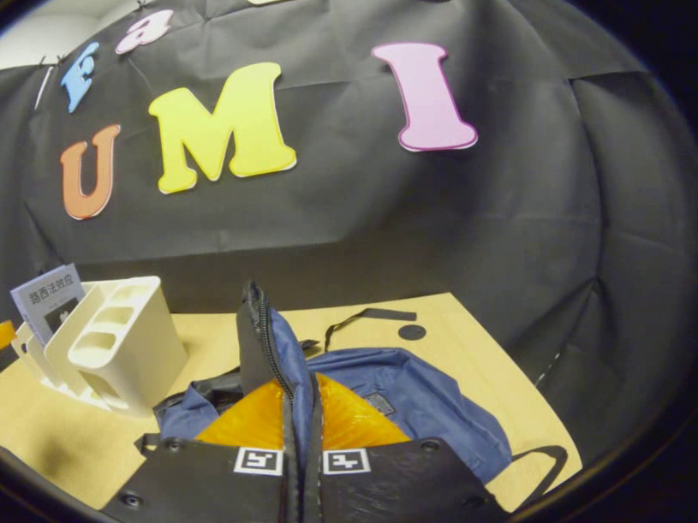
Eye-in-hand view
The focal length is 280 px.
Query: Could you tell me how far apart the wooden desk at (492, 369) and the schoolbag at (406, 408) really are (cm)? Tell me briefly.
Result: Straight line: 18.7 centimetres.
Query: How far away does the schoolbag at (406, 408) sit from the point where this was shot (cm)? Tell me briefly.
Result: 29.7 centimetres.
Query: how far away is the wooden desk at (492, 369) from the camera in this shot
(Unit: cm) Tell me briefly.
Result: Looks like 38.6 centimetres.
Query: Identify the one closer to the camera: the point at (340, 417) or the point at (75, 329). Answer in a sentence.
Result: The point at (340, 417) is nearer the lens.
Query: How far apart are the point at (172, 426) and the point at (340, 417) in real space, point to point (cm)? Tell me briefly.
Result: roughly 30.3 centimetres
Query: How far would I have to move to get from the point at (499, 315) to the point at (259, 403) in a straight line (cm)? Tell me briefly.
Result: Estimated: 65.0 centimetres.
Query: For this image, determine the depth of the point at (172, 426). (Unit: cm) Answer in a sentence.
Result: Its depth is about 23.8 centimetres.
Query: Find the depth of the point at (242, 276). (Unit: cm) Tell me briefly.
Result: Maybe 60.5 centimetres.
